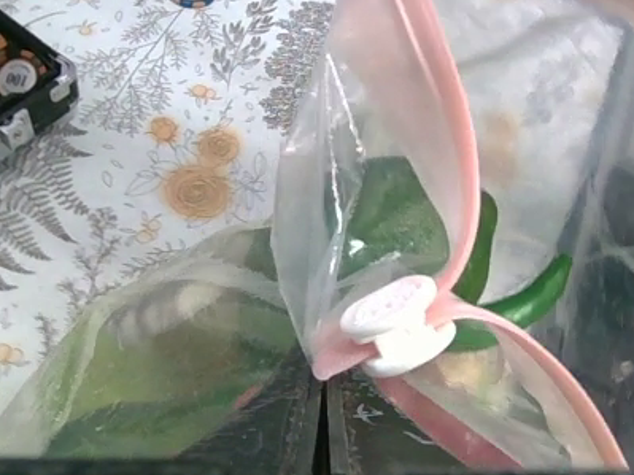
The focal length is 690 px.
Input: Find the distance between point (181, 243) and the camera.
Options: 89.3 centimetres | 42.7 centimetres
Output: 42.7 centimetres
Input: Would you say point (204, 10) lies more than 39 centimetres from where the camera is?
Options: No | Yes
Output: Yes
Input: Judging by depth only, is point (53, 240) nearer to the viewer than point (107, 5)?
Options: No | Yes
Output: Yes
